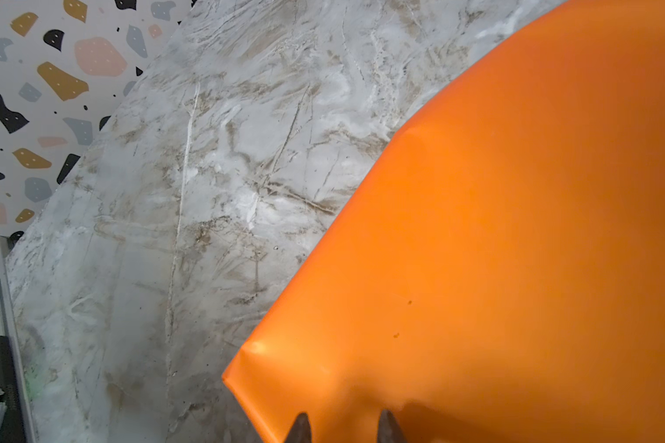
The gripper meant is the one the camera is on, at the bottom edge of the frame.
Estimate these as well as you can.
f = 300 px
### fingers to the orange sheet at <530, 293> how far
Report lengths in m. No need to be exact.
0.07m

